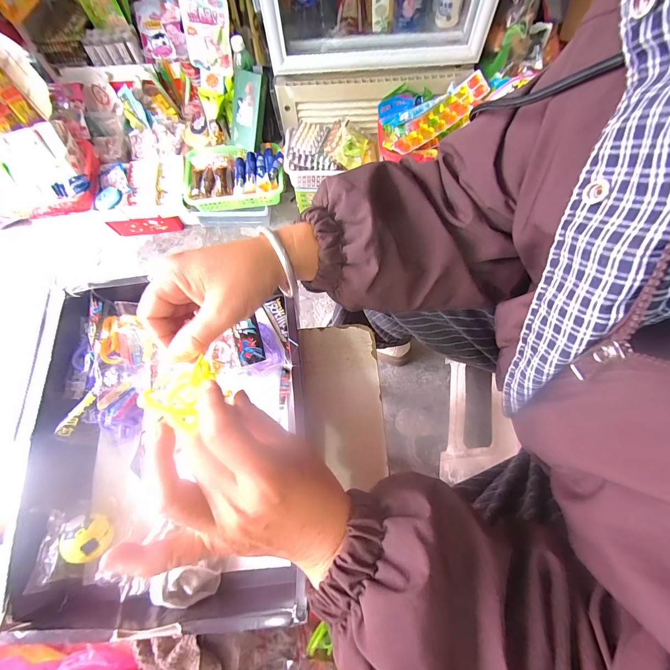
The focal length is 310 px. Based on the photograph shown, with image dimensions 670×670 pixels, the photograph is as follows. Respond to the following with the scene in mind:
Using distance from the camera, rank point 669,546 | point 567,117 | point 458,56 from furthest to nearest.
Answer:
point 458,56, point 567,117, point 669,546

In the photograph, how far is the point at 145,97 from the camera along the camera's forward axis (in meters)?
0.90

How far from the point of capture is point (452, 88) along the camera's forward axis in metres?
0.79

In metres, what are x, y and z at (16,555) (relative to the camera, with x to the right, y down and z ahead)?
(-0.292, 0.203, 0.287)

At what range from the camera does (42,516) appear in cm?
30.4

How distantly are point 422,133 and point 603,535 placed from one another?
85.8 centimetres

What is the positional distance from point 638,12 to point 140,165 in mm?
1096

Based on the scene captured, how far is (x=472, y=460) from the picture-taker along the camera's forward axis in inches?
23.68

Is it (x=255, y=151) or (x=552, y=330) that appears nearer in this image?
(x=552, y=330)

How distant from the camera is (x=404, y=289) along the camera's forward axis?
270 mm

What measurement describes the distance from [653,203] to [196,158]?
102.6 centimetres

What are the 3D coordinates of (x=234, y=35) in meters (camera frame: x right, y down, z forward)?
(-0.244, -0.725, 0.758)

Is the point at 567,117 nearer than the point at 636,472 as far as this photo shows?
No

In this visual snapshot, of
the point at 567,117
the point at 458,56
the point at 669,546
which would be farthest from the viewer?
the point at 458,56

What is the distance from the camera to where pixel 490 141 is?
238 mm

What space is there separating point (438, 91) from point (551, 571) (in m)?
0.99

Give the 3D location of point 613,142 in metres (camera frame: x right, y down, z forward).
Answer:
(0.125, -0.087, 0.141)

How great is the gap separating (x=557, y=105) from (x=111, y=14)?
1207mm

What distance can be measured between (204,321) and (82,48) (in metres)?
1.12

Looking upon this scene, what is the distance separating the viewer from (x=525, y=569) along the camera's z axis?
0.20m

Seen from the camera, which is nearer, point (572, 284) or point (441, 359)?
point (572, 284)

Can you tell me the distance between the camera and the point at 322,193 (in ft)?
0.89

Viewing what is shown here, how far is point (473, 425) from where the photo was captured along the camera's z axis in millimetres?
744
